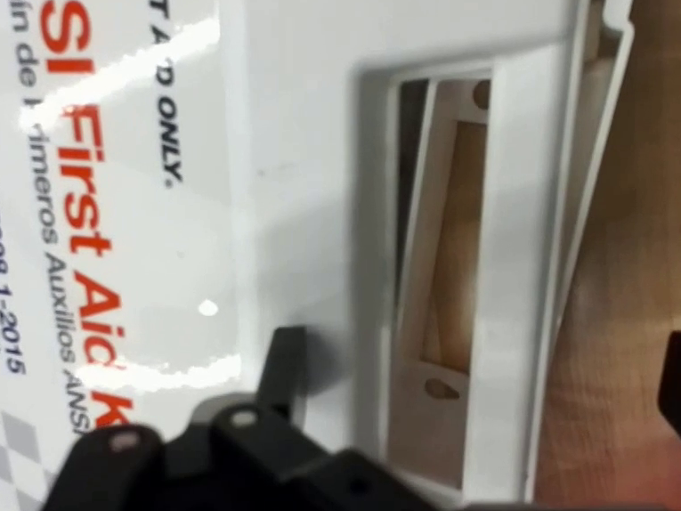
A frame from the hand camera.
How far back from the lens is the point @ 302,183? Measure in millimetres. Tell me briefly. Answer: Around 150 millimeters.
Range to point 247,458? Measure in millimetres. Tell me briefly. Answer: Around 102 millimeters.
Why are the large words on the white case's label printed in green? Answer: The large words on the label are printed in red, not green.
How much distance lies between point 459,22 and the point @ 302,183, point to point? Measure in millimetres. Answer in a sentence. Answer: I get 48 millimeters.
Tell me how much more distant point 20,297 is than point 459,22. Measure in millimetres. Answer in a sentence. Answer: I'd say 59 millimeters.
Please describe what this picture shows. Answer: The picture shows a close view of a white first aid kit case with a handle opening, resting on a brown wood-like surface, with black gripper parts at the edges of the frame.
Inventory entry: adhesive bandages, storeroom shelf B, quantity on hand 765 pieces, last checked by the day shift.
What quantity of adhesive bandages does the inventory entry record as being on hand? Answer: 765 pieces
